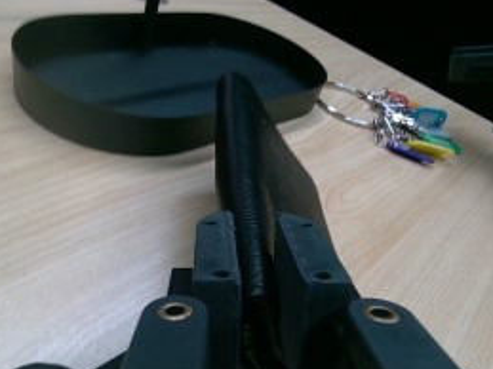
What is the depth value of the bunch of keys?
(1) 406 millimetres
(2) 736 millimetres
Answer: 1
